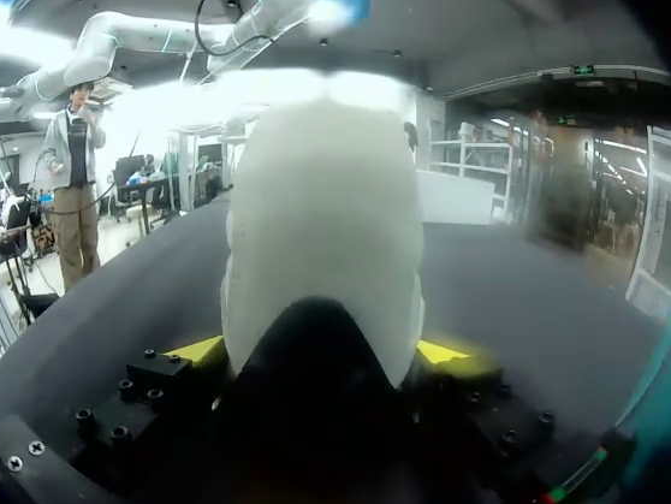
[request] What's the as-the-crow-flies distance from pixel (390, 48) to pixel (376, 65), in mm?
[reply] 523 mm or so.
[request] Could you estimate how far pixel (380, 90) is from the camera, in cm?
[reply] I'd estimate 418.8 cm.
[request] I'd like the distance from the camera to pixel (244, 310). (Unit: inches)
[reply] Pixel (244, 310) sits about 3.0 in away.
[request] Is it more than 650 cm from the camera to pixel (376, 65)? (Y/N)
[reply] N
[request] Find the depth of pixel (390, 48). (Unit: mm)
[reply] Maybe 3369 mm.
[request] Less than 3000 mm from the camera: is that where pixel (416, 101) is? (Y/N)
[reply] N
